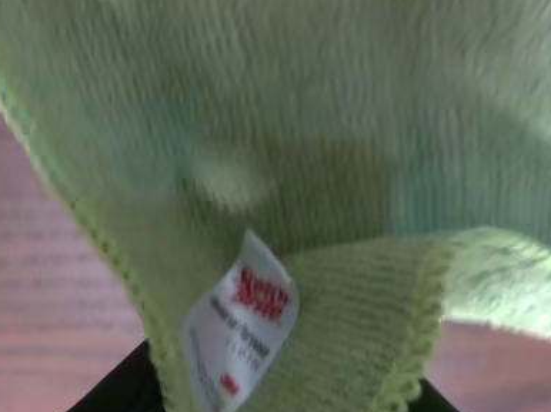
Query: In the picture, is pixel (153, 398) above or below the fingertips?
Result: below
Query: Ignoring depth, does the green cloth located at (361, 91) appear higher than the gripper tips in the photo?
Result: yes
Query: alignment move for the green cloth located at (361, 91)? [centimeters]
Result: right by 1.9, up by 5.0
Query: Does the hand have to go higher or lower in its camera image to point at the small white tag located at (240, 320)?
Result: up
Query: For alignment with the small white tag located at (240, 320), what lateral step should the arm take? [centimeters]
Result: left by 0.3
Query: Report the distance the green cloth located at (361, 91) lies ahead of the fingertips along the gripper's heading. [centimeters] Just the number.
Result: 1.4
